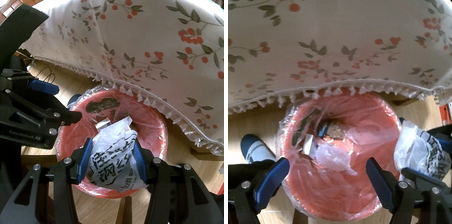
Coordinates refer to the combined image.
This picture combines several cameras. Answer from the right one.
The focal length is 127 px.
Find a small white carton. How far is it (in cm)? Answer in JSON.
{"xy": [307, 145], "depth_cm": 39.3}
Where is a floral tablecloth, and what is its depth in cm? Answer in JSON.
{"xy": [305, 45], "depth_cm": 10.9}
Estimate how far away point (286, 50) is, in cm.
10.9
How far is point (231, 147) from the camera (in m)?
0.478
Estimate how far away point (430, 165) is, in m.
0.092
